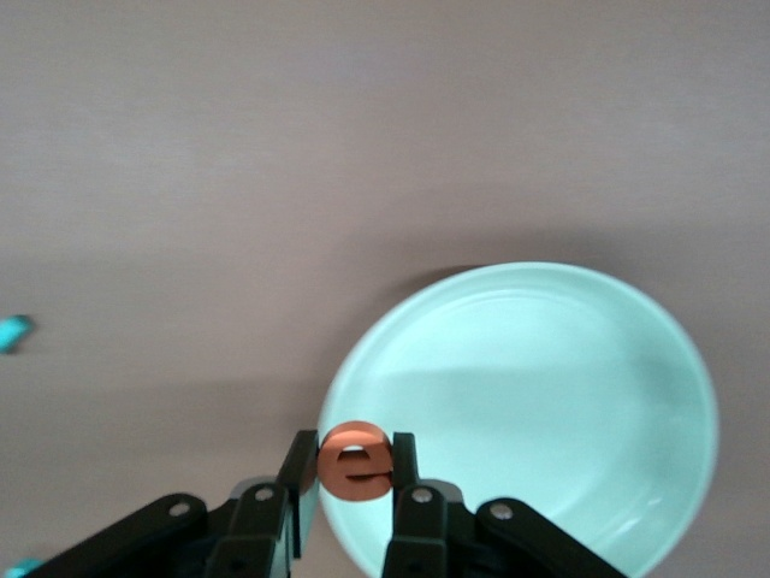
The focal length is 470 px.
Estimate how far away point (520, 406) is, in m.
0.25
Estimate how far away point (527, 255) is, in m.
0.24
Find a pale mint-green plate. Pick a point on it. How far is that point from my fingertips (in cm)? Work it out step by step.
Where the fingertips would meet: pixel (357, 460), depth ~ 16.4 cm
Pale mint-green plate: pixel (546, 385), depth ~ 24.7 cm
Forward = object depth - fingertip depth = 24.7 - 16.4 = 8.3 cm
Right of the fingertips ~ 9.5 cm
Down from the fingertips ~ -0.9 cm
Total distance = sqrt(forward**2 + right**2 + down**2) = sqrt(8.3**2 + 9.5**2 + (-0.9)**2) = 12.6 cm
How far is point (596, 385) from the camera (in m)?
0.25
